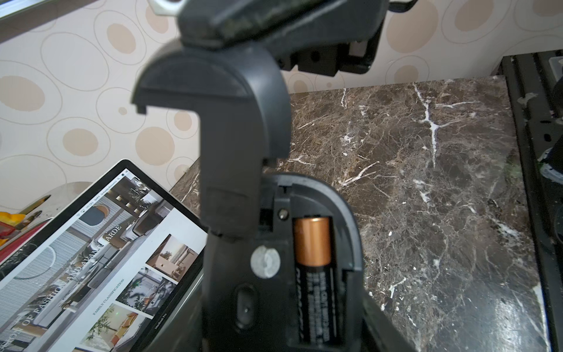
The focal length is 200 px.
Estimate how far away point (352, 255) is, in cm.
6.8
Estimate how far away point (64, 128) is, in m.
0.422
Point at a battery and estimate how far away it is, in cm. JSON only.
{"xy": [311, 229], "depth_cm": 7.0}
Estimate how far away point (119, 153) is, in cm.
50.3
